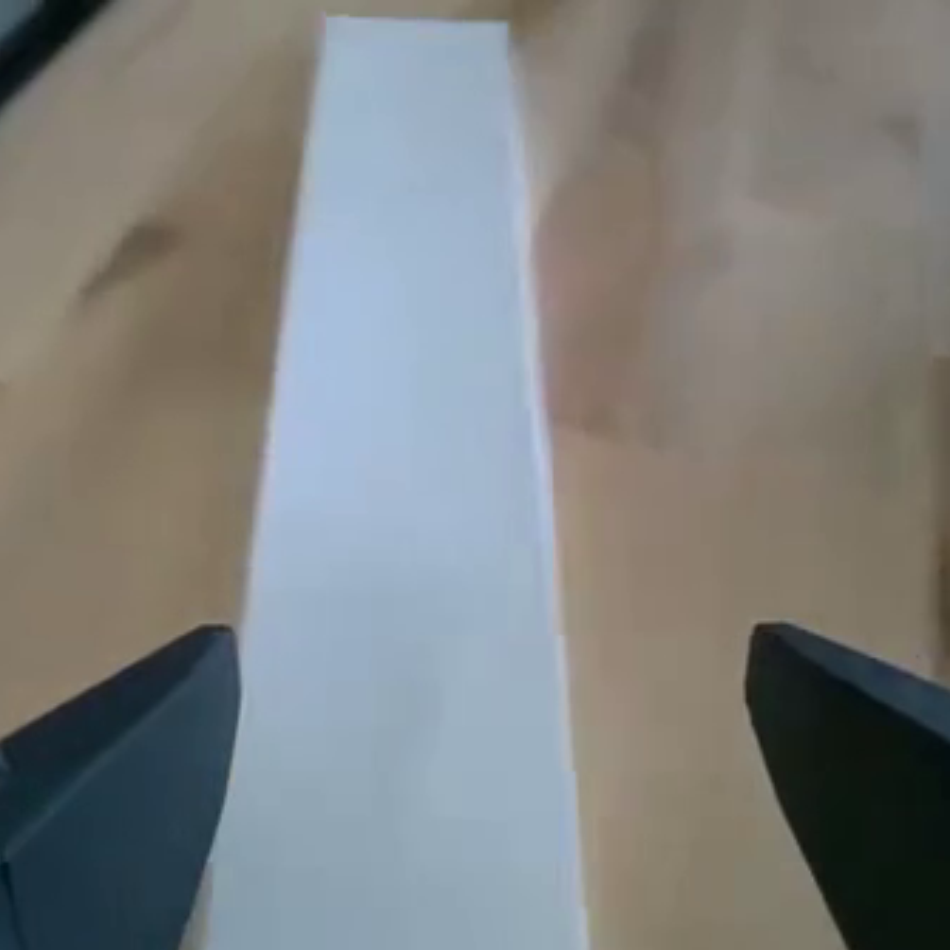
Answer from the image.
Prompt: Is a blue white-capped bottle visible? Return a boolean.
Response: False

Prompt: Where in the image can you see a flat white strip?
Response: x=415, y=511

